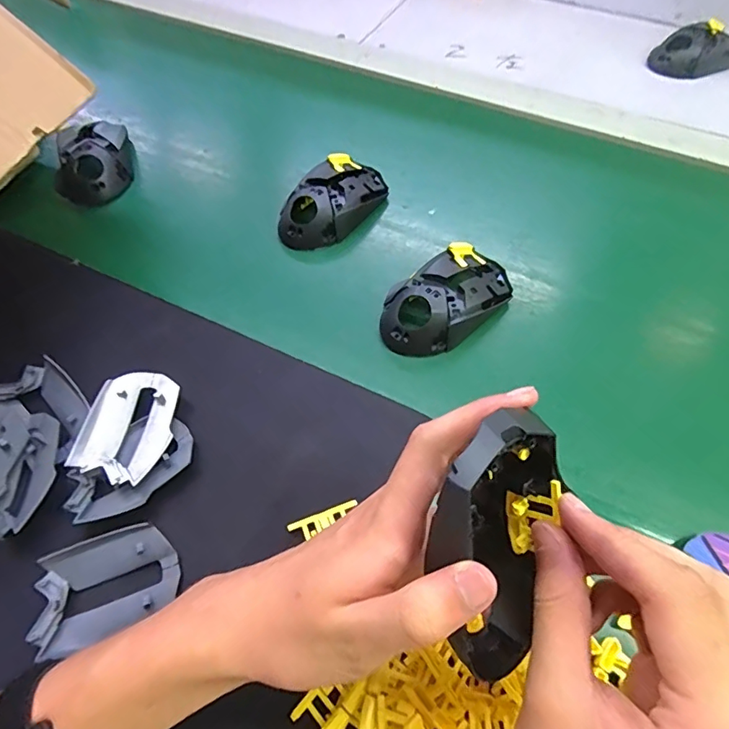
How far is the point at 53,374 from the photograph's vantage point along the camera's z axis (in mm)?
370

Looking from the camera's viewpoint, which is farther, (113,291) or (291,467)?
(113,291)

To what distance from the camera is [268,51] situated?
25.33 inches

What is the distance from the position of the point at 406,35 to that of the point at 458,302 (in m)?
0.477

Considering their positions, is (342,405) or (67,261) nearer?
(342,405)

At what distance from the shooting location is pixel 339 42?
64.5 cm

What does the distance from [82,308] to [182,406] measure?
0.152 metres

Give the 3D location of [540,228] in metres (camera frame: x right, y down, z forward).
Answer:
(0.169, -0.131, 0.478)

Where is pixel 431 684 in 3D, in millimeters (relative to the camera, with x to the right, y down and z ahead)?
(33, 159, 248)

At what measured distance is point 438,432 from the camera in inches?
7.96

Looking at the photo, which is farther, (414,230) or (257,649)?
(414,230)

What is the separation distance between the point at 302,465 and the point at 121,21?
702mm

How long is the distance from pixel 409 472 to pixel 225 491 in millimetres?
173

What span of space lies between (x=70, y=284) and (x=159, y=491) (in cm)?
22.0

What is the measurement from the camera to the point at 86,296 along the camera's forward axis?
423mm

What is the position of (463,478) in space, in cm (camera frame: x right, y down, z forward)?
(3.4, 3.9, 17.0)

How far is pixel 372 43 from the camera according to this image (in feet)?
2.134

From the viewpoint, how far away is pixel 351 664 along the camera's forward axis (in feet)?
0.609

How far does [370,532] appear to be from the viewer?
0.660 ft

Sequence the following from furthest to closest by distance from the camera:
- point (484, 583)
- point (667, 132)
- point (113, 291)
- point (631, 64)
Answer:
point (631, 64)
point (667, 132)
point (113, 291)
point (484, 583)

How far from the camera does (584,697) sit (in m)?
0.168

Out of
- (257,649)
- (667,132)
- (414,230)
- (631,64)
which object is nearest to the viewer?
(257,649)

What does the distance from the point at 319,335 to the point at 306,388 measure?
0.077 meters
